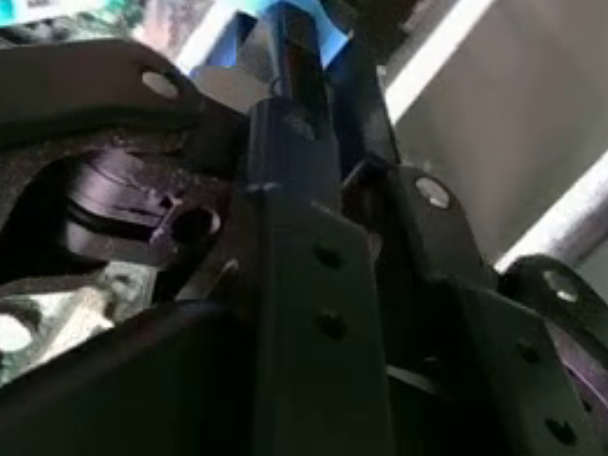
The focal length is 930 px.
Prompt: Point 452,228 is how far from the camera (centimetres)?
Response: approximately 12.5 centimetres

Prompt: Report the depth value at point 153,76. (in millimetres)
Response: approximately 114 millimetres

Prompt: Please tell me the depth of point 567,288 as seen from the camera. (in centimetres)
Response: approximately 12.4 centimetres

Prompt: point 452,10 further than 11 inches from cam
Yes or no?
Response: no

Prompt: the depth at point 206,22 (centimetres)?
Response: approximately 18.6 centimetres

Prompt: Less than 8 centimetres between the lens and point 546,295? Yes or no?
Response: no

